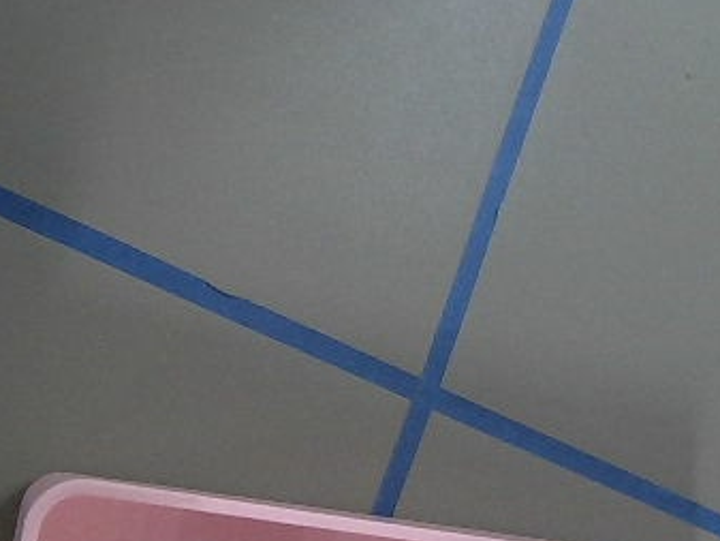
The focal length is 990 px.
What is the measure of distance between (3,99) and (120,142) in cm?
4.5

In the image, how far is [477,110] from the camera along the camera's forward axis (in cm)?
43.3

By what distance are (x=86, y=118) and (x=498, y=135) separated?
176 mm

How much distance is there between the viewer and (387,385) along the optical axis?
0.407 metres

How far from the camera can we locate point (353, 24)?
41.2 centimetres

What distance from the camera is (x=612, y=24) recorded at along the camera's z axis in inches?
18.24

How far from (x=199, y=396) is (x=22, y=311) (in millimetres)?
74

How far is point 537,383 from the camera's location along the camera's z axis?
1.429ft

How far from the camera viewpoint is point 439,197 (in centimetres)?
42.3

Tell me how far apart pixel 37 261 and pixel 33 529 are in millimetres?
129

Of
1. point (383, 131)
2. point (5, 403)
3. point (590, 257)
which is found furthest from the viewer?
point (590, 257)

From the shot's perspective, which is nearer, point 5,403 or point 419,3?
point 5,403

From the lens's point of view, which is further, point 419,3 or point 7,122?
point 419,3

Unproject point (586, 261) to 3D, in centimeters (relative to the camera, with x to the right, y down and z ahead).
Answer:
(10.0, -0.4, 44.9)

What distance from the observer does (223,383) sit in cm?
38.0

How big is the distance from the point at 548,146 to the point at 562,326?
0.079 metres

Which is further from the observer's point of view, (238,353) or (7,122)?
(238,353)

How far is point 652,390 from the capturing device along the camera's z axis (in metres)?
0.459

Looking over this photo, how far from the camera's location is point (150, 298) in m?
0.371

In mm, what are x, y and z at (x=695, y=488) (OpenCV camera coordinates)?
(154, 100, 465)

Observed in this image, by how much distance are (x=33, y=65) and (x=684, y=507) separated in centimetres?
34.1

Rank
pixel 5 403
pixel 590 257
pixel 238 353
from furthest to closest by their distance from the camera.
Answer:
pixel 590 257 → pixel 238 353 → pixel 5 403

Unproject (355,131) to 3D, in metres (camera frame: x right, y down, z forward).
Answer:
(-0.002, -0.057, 0.409)
